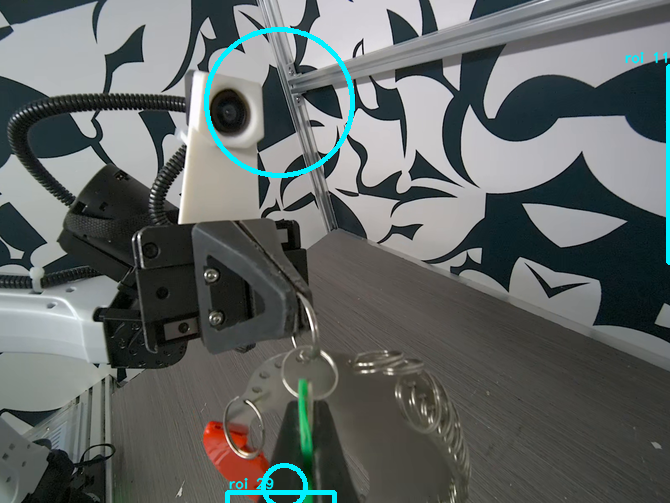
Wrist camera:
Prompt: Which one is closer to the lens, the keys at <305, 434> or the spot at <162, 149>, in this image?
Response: the keys at <305, 434>

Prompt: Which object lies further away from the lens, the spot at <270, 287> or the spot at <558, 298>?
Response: the spot at <558, 298>

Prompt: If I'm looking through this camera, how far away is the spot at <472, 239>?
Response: 58.6 centimetres

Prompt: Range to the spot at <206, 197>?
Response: 15.5 centimetres

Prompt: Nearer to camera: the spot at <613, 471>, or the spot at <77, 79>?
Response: the spot at <613, 471>

